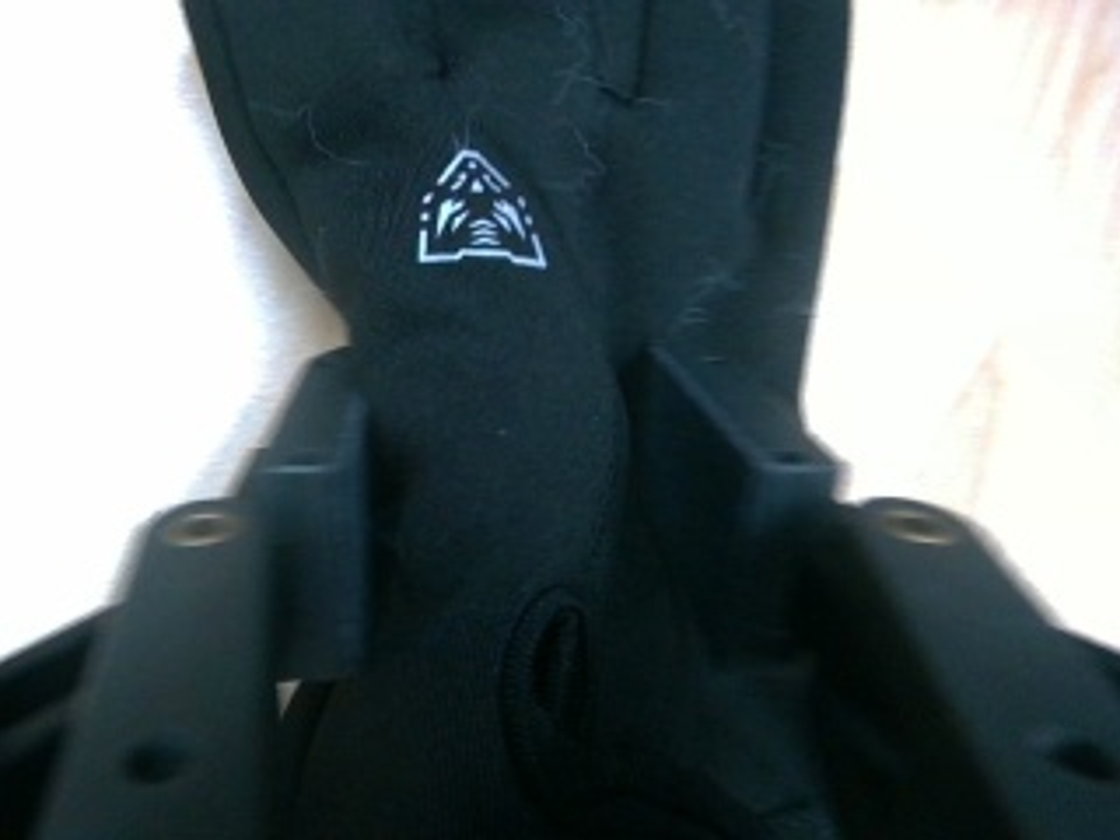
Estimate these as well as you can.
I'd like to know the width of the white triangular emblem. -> 13 mm.
